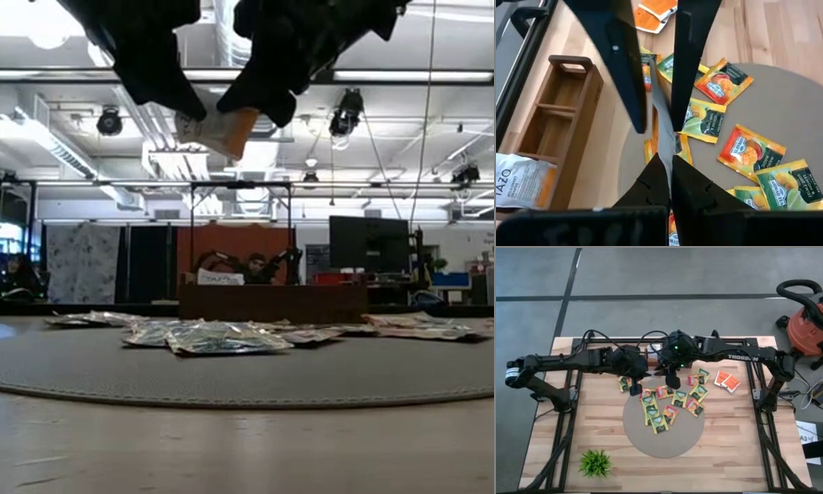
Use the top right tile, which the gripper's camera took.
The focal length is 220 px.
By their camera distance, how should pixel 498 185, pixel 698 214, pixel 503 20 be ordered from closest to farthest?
1. pixel 698 214
2. pixel 498 185
3. pixel 503 20

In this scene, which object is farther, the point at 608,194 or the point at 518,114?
the point at 518,114

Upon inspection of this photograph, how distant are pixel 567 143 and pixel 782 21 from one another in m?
0.440

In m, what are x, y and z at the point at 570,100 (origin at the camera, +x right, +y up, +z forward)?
(-0.153, 0.038, 0.369)

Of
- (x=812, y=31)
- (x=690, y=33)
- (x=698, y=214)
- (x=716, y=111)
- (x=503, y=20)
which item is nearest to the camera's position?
(x=698, y=214)

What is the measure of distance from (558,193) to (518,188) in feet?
0.167

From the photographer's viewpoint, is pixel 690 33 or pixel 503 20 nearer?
pixel 690 33

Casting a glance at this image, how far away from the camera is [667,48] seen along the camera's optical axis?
1.352 feet

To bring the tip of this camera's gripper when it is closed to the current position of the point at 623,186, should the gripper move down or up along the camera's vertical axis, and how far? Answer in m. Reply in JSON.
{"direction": "down", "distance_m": 0.070}

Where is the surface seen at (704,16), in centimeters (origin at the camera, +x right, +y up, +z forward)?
(1.7, 4.1, 8.5)

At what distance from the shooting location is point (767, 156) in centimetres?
31.6

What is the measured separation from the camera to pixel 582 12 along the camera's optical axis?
0.088 metres

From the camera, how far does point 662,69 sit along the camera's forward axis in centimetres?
38.8

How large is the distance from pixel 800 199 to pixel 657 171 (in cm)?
28.5

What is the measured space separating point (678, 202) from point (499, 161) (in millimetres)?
288

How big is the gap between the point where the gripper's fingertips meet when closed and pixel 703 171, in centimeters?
21.8

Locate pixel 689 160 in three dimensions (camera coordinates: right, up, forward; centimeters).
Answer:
(4.3, -5.3, 32.0)

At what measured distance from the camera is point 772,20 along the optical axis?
16.84 inches

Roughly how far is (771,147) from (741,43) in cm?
20.1

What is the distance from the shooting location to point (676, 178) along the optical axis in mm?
84

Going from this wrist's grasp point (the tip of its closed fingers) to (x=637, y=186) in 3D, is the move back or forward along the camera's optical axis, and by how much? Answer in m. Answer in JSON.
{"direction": "back", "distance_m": 0.038}

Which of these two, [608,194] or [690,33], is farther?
[608,194]

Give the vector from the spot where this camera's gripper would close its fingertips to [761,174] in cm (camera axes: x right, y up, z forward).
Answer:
(13.2, -5.0, 19.3)

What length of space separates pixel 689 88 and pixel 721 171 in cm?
24.3

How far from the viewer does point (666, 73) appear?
384 mm

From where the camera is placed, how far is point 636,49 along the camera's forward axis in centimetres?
11.3

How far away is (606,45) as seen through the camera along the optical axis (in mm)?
93
